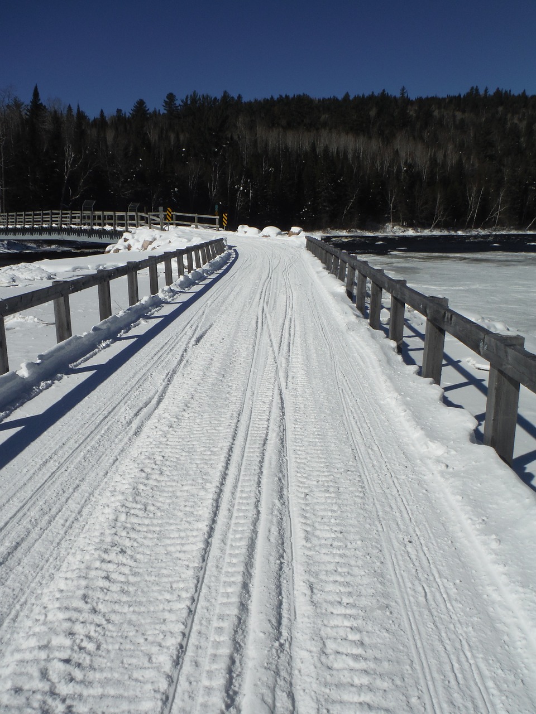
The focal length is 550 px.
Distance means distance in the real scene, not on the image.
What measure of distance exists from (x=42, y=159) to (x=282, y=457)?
74.8 meters

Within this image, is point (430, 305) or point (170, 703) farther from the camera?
point (430, 305)

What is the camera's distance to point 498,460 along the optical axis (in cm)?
386

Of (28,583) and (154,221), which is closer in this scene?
(28,583)

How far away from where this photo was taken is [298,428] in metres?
4.73

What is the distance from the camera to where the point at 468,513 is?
10.9ft

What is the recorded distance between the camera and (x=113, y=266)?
2148cm

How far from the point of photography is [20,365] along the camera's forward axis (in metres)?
6.61

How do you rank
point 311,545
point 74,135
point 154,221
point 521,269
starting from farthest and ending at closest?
point 74,135, point 154,221, point 521,269, point 311,545

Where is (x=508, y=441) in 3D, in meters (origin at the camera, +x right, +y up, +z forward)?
(1.77, -0.62, 4.03)

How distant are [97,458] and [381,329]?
21.6 ft

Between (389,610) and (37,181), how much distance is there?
7654 cm

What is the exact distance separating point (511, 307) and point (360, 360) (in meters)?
9.22

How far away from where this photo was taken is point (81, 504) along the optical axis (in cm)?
348

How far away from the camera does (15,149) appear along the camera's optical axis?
227 ft

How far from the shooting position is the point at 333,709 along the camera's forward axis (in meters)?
2.08

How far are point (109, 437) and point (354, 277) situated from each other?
9613mm

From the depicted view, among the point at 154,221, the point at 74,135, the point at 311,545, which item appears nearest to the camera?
the point at 311,545

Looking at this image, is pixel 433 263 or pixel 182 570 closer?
pixel 182 570

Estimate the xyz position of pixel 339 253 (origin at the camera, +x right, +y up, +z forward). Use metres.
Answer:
(1.83, 2.67, 14.16)

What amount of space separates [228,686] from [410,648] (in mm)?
801

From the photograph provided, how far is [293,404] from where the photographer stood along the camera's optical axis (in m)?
5.29

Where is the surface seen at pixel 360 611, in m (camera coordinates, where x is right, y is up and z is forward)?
(0.44, -1.20, 2.60)
